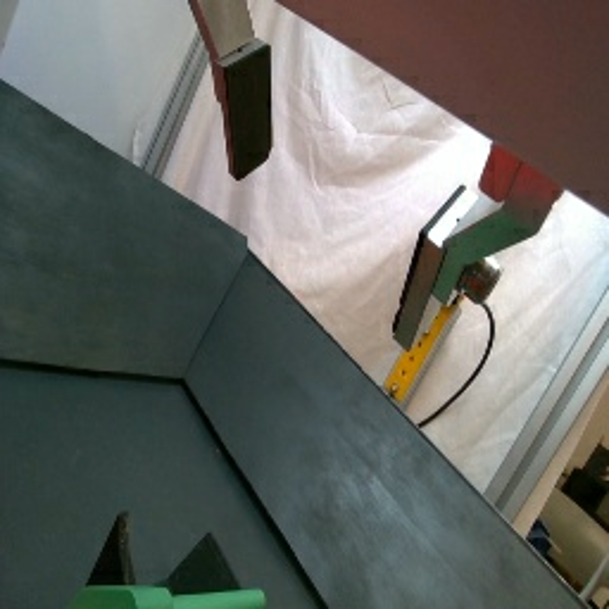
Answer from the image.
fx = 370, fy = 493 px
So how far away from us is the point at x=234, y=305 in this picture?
~59.4 centimetres.
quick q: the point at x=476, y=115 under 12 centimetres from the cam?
Yes.
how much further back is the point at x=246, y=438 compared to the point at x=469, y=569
~7.5 centimetres.
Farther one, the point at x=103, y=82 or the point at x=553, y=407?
The point at x=103, y=82.
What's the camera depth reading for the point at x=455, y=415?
~55.3 centimetres.
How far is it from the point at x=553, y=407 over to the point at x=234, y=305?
~45.2 centimetres.
